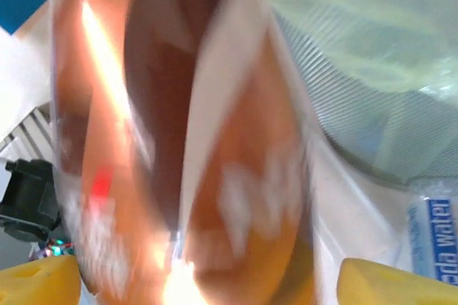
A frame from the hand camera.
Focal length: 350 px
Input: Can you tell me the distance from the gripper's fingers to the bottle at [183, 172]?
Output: 4.0 centimetres
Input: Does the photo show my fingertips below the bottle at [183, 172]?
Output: yes
